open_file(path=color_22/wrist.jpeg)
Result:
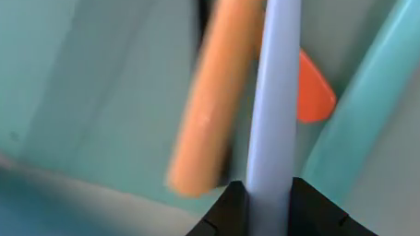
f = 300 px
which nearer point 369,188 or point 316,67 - point 316,67
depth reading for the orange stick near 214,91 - 0.112 meters
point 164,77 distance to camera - 0.120 meters
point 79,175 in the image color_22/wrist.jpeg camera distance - 0.157 meters
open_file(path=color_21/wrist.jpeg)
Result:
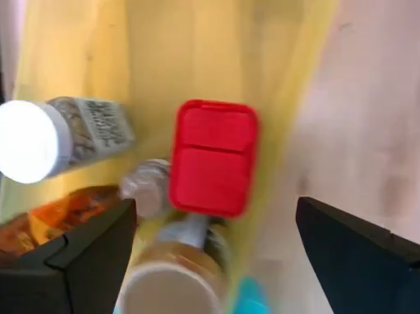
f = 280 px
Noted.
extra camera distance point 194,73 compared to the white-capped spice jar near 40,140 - 0.092 meters
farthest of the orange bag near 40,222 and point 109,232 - the orange bag near 40,222
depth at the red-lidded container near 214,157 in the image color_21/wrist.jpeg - 0.157 meters
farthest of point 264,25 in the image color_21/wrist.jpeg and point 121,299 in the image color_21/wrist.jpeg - point 264,25 in the image color_21/wrist.jpeg
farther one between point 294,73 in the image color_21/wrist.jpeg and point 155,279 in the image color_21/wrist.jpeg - point 294,73 in the image color_21/wrist.jpeg
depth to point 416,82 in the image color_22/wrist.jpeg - 0.102 meters
